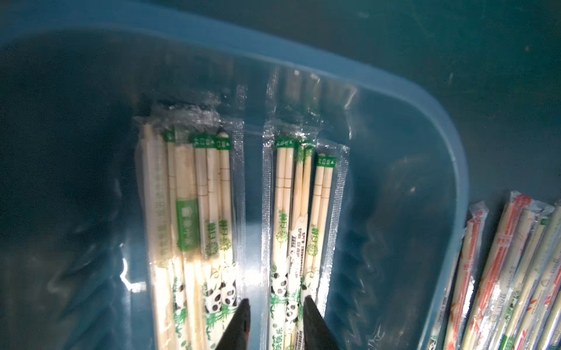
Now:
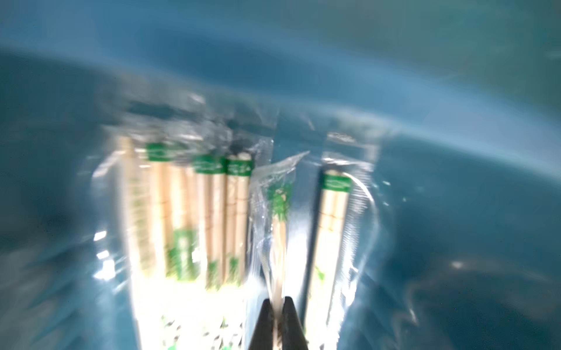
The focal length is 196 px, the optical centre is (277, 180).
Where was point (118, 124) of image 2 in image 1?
moved
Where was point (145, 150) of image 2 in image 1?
moved
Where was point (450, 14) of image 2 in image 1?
out of view
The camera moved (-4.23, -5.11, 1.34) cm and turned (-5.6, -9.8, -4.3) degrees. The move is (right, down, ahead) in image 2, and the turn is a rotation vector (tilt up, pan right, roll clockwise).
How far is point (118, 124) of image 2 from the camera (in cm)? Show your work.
Match in image 1: it moved, so can't triangulate
Depth by eye ≈ 8.0 cm
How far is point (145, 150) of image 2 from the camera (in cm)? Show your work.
Match in image 1: it moved, so can't triangulate
Depth by eye ≈ 8.3 cm
